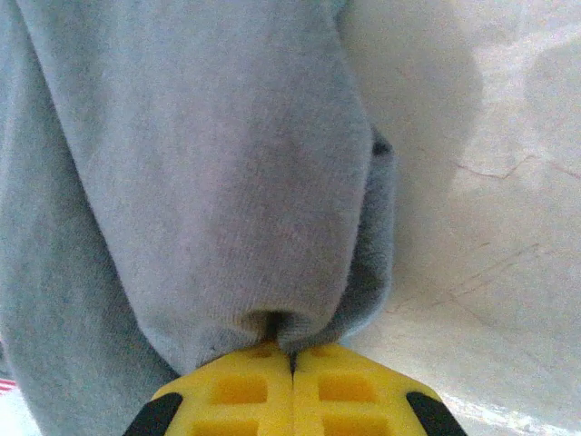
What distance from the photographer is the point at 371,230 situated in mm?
93

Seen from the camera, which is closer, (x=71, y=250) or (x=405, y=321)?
(x=405, y=321)

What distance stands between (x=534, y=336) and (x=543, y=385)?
12mm

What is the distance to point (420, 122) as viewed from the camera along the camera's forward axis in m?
0.085

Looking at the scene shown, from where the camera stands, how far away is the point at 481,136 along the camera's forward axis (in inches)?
3.06

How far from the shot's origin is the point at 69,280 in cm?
14.2

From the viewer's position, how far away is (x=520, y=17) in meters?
0.069

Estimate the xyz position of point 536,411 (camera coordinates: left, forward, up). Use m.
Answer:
(-0.060, 0.085, -0.046)

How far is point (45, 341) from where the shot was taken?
137 mm

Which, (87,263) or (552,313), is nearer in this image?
(552,313)

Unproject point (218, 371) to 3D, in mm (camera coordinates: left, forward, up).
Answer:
(14, 71, -30)

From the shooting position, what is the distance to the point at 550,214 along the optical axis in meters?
0.074

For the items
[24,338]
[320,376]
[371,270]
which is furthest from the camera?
[24,338]

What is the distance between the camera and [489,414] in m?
0.092

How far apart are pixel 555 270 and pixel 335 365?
0.051m

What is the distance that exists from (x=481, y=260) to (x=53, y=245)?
0.155m
